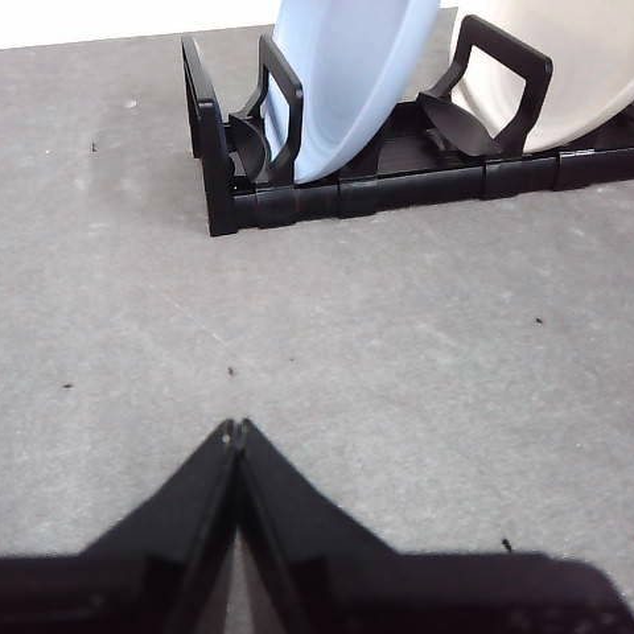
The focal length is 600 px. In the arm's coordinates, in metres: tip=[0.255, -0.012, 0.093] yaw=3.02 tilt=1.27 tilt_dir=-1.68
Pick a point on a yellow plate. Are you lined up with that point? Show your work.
Yellow plate: at (583, 68)
Spot straight below the gripper: (249, 625)
Gap right in the image ≈ 0.206 m
Gap up in the image ≈ 0.283 m
Image right, in the arm's axes = (cos(yaw), sin(yaw)) = (cos(3.02), sin(3.02)) = (-0.993, 0.121)
Image up, in the arm's axes = (-sin(yaw), cos(yaw)) = (-0.121, -0.993)
Move = gap right × image right + gap up × image up = 0.206 × (-0.993, 0.121) + 0.283 × (-0.121, -0.993) = (-0.239, -0.256) m
Goal = tip + move = (0.255, -0.012) + (-0.239, -0.256) = (0.016, -0.268) m
Length of the move = √((-0.239)² + (-0.256)²) = 0.350 m
Lined up (within 0.02 m)? 0.350 ≥ 0.02, so no
